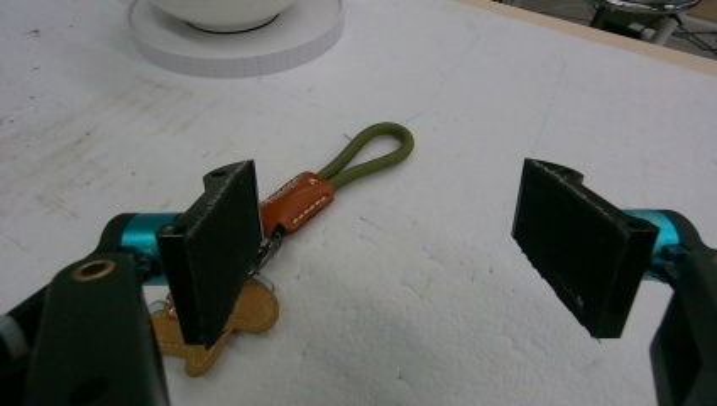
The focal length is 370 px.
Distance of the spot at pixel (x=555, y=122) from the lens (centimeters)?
23.6 centimeters

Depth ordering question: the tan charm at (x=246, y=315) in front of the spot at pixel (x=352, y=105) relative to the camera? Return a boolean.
True

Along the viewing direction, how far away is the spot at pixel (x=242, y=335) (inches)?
5.7 inches

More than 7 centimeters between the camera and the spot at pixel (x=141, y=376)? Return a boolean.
False

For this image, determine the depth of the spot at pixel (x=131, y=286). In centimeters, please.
6.2 centimeters

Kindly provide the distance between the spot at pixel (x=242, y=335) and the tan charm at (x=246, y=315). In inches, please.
0.4 inches

